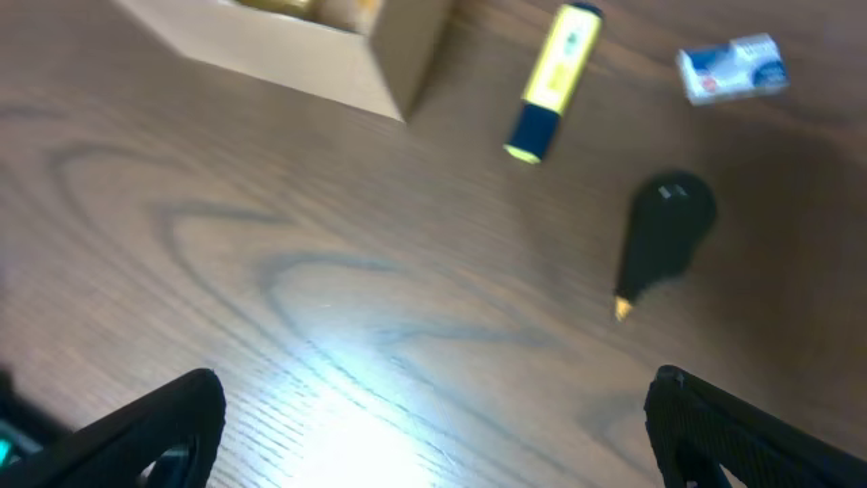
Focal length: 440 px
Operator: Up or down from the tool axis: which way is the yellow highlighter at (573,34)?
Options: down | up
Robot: up
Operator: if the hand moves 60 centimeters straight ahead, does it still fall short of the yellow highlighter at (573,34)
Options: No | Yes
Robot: No
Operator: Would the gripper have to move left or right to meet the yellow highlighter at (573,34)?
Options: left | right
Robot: right
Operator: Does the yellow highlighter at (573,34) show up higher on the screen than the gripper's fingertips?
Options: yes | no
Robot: yes
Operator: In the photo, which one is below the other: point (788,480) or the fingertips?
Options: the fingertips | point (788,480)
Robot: point (788,480)
